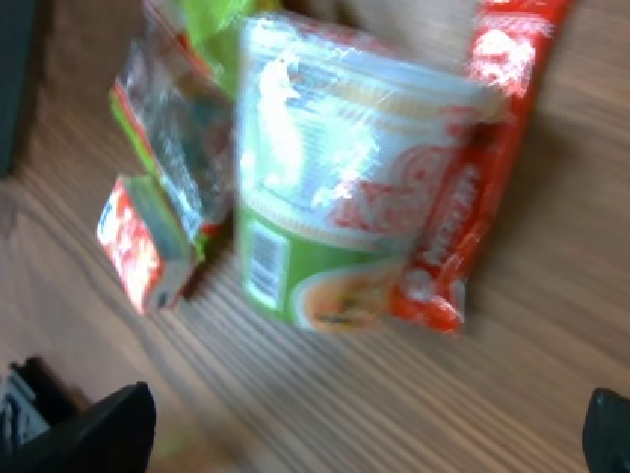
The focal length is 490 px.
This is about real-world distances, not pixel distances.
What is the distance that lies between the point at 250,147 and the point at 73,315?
12.10 inches

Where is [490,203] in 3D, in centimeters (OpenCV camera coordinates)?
(7.4, -1.4, 20.1)

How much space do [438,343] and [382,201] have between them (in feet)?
0.31

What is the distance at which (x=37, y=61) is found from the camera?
414mm

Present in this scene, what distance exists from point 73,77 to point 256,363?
259 millimetres

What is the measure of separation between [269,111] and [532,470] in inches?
7.33

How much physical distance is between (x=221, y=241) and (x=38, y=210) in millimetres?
216

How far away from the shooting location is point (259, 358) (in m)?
0.30

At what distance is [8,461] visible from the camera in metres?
0.07

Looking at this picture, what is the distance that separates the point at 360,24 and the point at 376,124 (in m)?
0.11

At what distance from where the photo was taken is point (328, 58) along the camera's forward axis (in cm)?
14.6

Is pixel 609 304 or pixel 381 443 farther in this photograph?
pixel 381 443

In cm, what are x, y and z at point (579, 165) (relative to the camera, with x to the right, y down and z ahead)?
(10.6, -2.8, 18.5)

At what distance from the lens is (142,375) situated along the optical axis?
0.37 m

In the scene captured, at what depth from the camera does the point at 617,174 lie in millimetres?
177

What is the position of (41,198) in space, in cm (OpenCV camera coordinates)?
(-22.4, -3.1, 43.0)

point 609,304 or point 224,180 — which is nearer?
point 609,304

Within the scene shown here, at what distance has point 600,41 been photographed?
177mm

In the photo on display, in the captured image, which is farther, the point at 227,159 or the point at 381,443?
the point at 227,159

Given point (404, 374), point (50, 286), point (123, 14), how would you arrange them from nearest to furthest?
point (404, 374)
point (123, 14)
point (50, 286)

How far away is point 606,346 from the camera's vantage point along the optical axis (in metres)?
0.18

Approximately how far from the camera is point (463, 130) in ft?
0.53

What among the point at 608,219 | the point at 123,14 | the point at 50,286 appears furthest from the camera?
the point at 50,286
